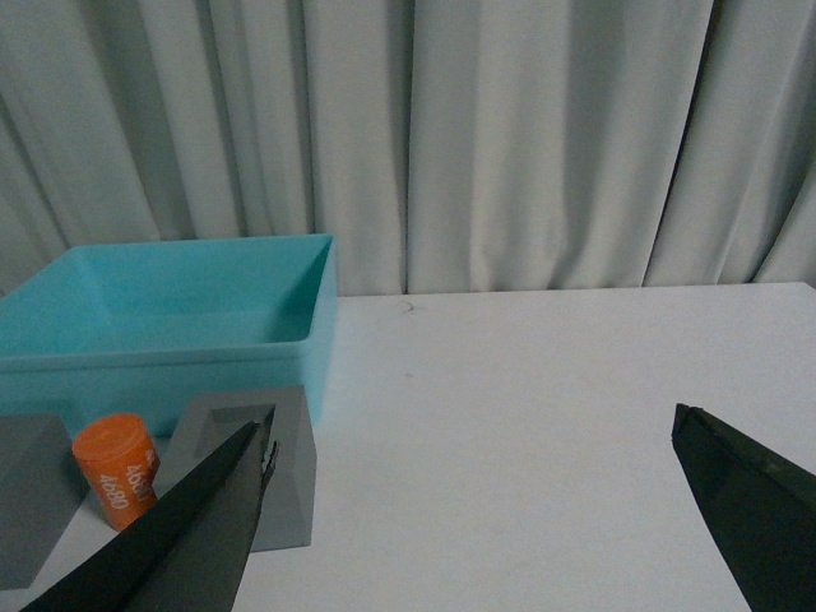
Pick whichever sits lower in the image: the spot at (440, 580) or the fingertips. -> the spot at (440, 580)
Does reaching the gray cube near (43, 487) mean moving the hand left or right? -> left
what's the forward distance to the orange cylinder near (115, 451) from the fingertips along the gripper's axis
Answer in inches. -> 6.9
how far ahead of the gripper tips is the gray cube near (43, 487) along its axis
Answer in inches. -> 6.9
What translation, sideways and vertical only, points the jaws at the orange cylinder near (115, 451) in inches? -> 8.3 left / 7.4 down
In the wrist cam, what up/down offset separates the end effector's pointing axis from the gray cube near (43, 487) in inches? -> 8.8 down
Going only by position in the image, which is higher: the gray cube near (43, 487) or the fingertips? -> the fingertips
